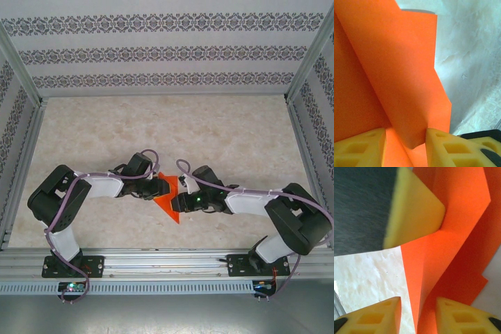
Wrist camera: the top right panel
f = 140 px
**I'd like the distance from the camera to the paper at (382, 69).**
72 mm.

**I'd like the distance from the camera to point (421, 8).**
92 mm.

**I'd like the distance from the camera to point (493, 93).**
312 mm.

